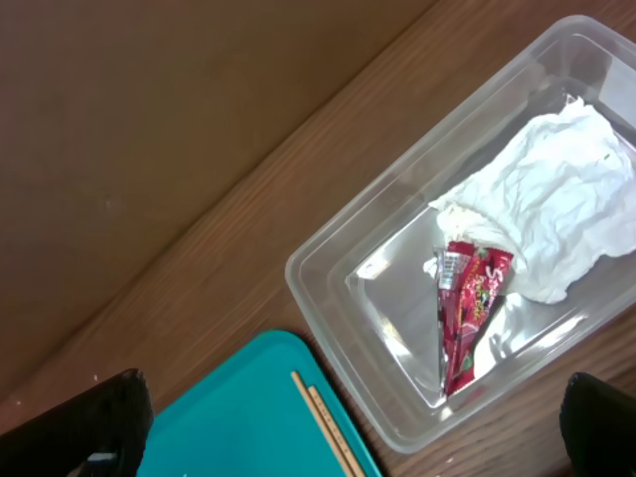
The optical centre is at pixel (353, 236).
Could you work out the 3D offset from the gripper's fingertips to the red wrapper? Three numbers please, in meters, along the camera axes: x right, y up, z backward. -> (0.095, -0.025, -0.266)
